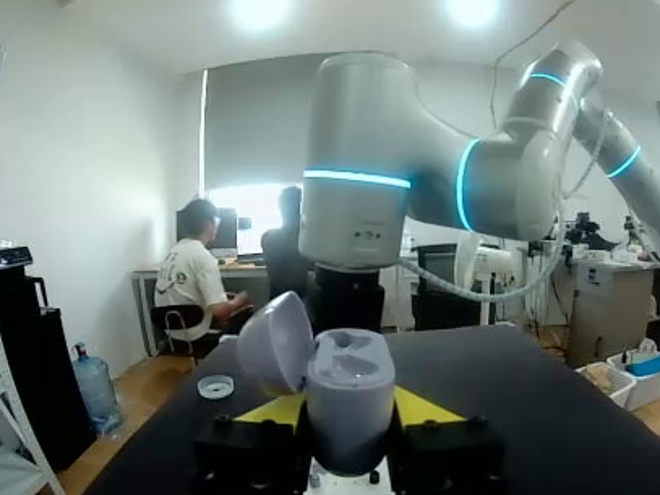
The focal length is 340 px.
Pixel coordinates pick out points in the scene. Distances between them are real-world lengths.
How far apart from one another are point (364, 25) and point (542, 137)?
2.59 metres

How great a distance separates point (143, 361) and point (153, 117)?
1978 millimetres

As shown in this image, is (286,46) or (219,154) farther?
(219,154)

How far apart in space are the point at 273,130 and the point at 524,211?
111.59 inches

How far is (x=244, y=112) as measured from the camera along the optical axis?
282.9 centimetres

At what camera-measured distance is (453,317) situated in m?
1.66

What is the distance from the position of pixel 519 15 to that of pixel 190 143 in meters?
2.99

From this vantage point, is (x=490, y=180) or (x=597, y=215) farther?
(x=597, y=215)

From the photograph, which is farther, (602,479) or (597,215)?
(597,215)

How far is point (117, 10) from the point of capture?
1542mm

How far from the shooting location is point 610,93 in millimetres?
2296

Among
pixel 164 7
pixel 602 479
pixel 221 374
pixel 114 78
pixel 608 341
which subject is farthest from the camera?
pixel 114 78

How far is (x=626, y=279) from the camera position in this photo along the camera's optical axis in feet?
4.12

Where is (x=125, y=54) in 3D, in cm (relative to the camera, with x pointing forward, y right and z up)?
(201.0, -161.7, 152.1)

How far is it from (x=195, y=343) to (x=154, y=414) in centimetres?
139.4

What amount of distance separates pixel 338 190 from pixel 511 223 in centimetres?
14.6

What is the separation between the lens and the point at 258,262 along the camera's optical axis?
2.36 metres

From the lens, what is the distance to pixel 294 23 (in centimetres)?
219.3

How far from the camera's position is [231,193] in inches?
113.95

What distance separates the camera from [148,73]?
7.687 ft

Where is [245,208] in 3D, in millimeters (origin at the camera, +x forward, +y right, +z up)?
(2889, -731, 339)

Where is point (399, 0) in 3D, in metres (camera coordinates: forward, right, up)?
(1.882, 0.454, 1.718)

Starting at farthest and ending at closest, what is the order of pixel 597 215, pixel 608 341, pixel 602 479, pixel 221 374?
pixel 597 215, pixel 608 341, pixel 221 374, pixel 602 479
